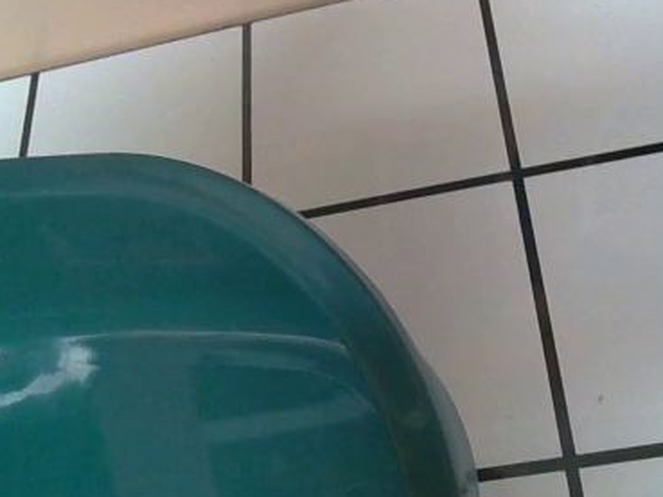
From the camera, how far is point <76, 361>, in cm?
approximately 15.6 centimeters

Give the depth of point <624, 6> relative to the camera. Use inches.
approximately 10.2 inches

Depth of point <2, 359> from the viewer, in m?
approximately 0.160 meters

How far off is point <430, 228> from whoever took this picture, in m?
approximately 0.244 meters

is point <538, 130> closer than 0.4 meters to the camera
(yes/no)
yes

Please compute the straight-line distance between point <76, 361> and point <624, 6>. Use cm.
approximately 22.5 centimeters

